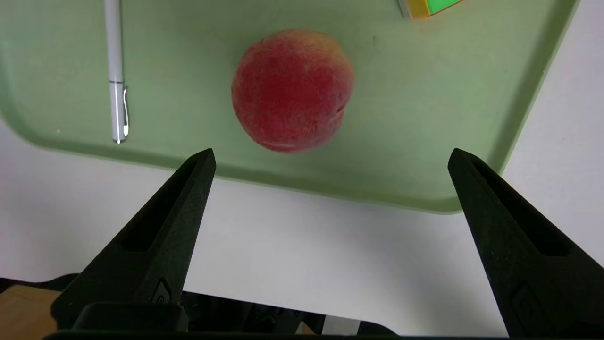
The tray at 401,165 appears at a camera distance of 23.5 cm.
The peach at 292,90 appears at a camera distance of 15.2 cm.
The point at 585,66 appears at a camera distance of 19.9 cm.
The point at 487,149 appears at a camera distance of 22.5 cm.
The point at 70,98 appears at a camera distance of 23.3 cm.
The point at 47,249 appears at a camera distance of 29.9 cm.
